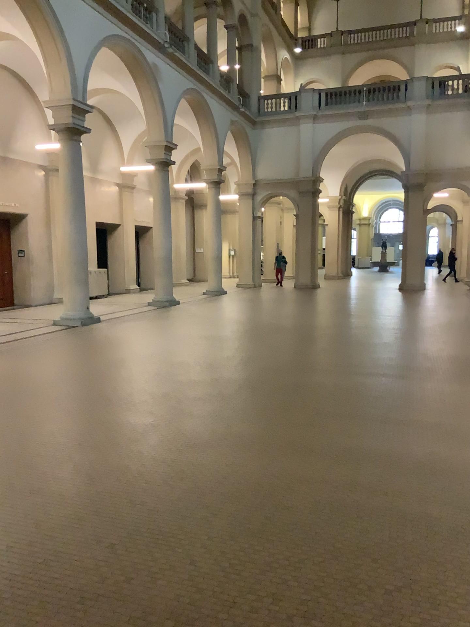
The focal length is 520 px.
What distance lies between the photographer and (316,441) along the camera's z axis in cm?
425

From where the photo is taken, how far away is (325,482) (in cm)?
350

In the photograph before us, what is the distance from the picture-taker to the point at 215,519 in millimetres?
3029

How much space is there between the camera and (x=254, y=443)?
13.8 feet

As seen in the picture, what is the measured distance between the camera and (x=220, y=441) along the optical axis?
4.25 metres

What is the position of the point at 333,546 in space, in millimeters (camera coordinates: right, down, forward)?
(522, 1265, 2748)

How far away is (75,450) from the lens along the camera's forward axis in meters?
4.05

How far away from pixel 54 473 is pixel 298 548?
1859 mm

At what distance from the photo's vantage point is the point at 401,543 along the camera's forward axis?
9.08 ft

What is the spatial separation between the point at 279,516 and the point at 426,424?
2.11 meters

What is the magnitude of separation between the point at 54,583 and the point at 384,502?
1940 millimetres

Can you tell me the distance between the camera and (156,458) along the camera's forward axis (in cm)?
389

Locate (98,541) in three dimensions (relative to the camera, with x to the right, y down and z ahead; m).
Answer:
(-0.73, 1.26, 2.80)

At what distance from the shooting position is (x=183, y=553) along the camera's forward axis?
8.81 ft

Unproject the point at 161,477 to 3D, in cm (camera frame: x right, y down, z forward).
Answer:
(-50, 117, 356)
